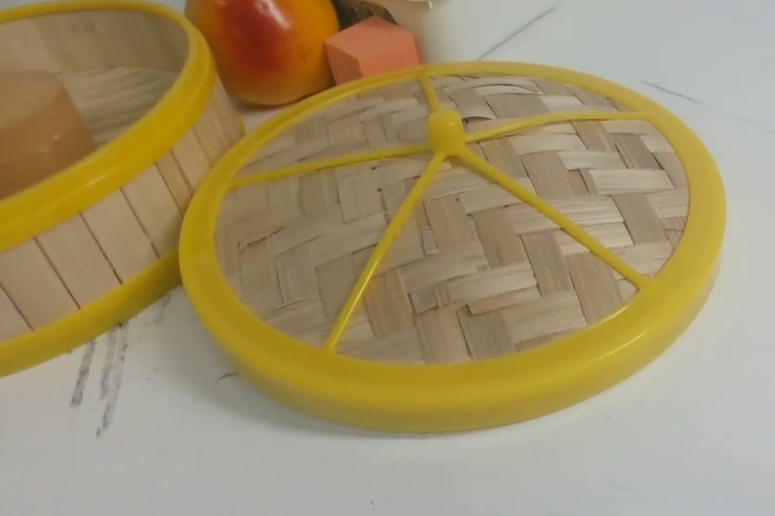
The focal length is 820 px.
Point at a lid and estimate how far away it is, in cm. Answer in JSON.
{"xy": [455, 244], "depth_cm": 29.8}
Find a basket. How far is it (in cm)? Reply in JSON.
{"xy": [59, 244], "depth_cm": 31.9}
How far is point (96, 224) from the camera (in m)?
0.327
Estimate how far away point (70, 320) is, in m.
0.338
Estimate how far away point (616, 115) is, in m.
0.357
